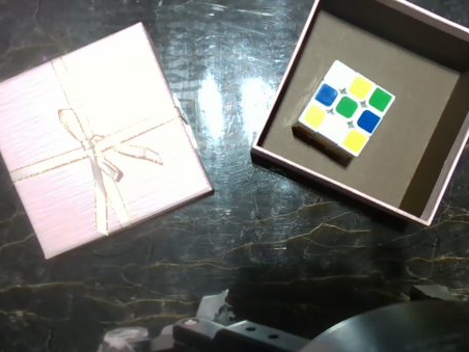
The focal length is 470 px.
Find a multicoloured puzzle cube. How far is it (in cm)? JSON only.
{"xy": [348, 107], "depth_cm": 36.4}
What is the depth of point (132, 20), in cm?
42.0
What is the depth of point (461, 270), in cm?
42.4
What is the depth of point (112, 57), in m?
0.389
